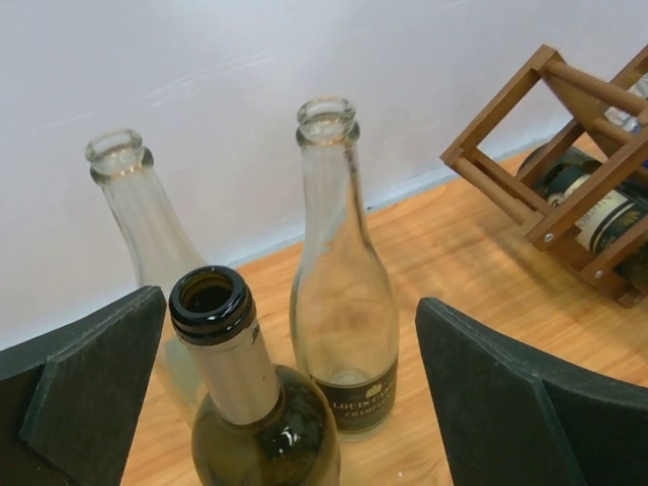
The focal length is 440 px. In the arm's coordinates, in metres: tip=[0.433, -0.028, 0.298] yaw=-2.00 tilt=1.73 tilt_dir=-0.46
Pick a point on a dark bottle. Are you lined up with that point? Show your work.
Dark bottle: pixel (234, 354)
Where the gripper would land, going straight down: (323, 433)
Gap right in the picture ≈ -0.022 m
Gap up in the picture ≈ -0.009 m (measured in the arm's xy plane; from this camera angle, the point appears above the landing spot)
Picture right, in the arm's axes = (cos(yaw), sin(yaw)) = (cos(-2.00), sin(-2.00)) = (-0.416, -0.909)
Picture up, in the arm's axes = (-sin(yaw), cos(yaw)) = (0.909, -0.416)
Move = gap right × picture right + gap up × picture up = -0.022 × (-0.416, -0.909) + (-0.009) × (0.909, -0.416) = (0.001, 0.024) m
Target = tip + move = (0.433, -0.028) + (0.001, 0.024) = (0.434, -0.004) m
Distance to move = √(0.001² + 0.024²) = 0.024 m
Lined up (within 0.02 m)? 0.024 ≥ 0.02, so no
